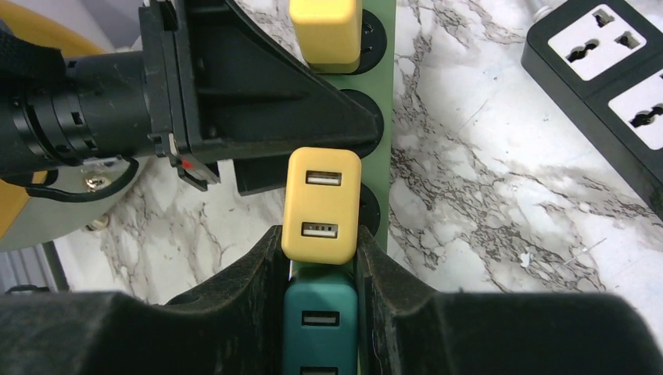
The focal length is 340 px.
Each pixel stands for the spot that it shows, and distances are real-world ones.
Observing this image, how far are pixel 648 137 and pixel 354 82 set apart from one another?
0.155 m

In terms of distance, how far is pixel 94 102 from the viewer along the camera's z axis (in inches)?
6.28

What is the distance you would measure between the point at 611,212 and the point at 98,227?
48.4 centimetres

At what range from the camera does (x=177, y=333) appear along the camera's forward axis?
0.032 m

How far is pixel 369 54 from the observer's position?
6.61 inches

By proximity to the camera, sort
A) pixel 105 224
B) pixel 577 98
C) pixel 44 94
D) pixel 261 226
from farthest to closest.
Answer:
pixel 105 224 → pixel 261 226 → pixel 577 98 → pixel 44 94

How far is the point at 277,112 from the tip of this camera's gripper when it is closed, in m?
0.056

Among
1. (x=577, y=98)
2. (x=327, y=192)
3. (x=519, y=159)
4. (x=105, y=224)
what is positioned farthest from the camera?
(x=105, y=224)

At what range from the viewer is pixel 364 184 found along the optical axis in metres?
0.159

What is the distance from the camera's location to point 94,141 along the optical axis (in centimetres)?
16.7

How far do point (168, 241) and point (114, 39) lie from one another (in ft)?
0.877

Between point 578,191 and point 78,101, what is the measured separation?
0.918 feet

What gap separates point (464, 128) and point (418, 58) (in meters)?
0.068

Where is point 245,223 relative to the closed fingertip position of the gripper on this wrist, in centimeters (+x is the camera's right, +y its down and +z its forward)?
(-7.5, 1.2, 16.0)

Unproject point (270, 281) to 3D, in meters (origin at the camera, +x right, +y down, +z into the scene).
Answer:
(-0.016, 0.023, 0.085)

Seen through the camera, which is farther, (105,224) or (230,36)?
(105,224)

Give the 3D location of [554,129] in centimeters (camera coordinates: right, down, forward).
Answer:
(14.4, -3.9, 21.8)

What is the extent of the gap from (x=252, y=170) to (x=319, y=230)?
5.41 inches

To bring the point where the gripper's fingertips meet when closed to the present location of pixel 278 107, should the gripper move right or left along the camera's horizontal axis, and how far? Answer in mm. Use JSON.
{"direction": "left", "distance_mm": 19}

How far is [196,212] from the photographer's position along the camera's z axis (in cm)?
33.6

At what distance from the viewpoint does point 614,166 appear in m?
0.199

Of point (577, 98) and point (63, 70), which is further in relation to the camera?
point (577, 98)

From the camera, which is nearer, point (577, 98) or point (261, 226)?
point (577, 98)

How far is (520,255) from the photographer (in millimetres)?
216

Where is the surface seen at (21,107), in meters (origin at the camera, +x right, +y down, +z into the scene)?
(-0.144, -0.038, 0.155)

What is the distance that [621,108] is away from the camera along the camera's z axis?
0.590ft

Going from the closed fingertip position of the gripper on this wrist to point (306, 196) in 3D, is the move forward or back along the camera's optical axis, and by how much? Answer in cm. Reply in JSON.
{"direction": "back", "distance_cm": 3.7}
